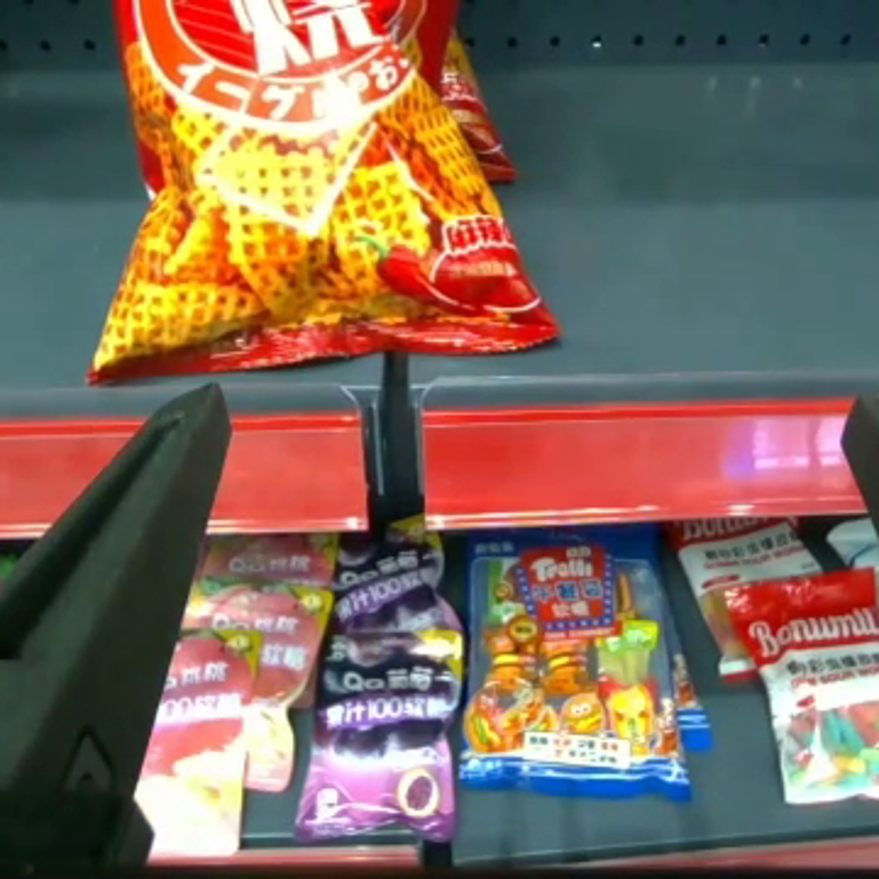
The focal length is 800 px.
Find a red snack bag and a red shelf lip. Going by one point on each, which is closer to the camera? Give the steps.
Red snack bag: pixel (806, 618), depth ≈ 65.2 cm
Red shelf lip: pixel (638, 462), depth ≈ 26.5 cm
Compare the depths: 26.5 < 65.2
Closer to the camera: red shelf lip
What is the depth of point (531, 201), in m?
0.354
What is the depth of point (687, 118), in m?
0.416
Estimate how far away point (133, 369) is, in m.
0.256
